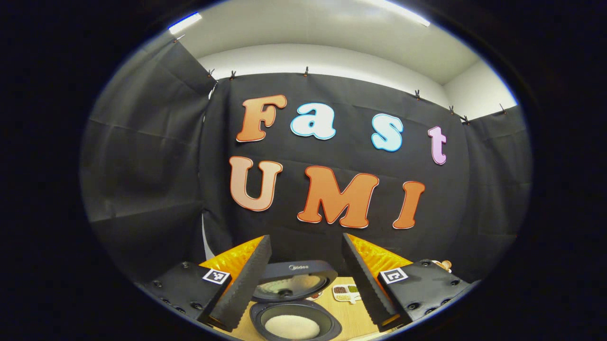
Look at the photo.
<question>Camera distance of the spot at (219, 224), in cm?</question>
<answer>Around 84.8 centimeters.</answer>
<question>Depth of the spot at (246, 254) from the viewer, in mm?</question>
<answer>Its depth is about 102 millimeters.</answer>
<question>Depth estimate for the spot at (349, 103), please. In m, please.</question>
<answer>Close to 0.750 meters.</answer>
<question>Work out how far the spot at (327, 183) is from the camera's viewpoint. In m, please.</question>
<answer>The camera is 0.721 meters from the spot at (327, 183).</answer>
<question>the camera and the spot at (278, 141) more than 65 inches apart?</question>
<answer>No</answer>
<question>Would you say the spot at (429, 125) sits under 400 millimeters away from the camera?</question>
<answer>No</answer>
